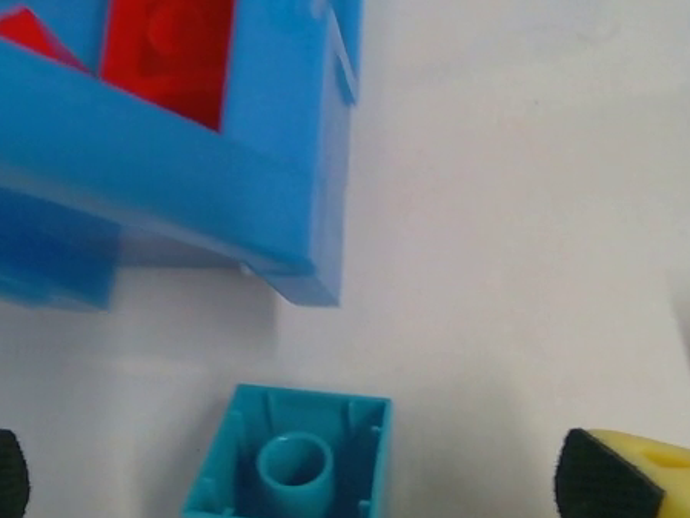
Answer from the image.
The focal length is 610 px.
Would you say the end effector should go up or down, in its camera view, to point directly at the blue bin @ [303, 86]?
(A) up
(B) down
(A)
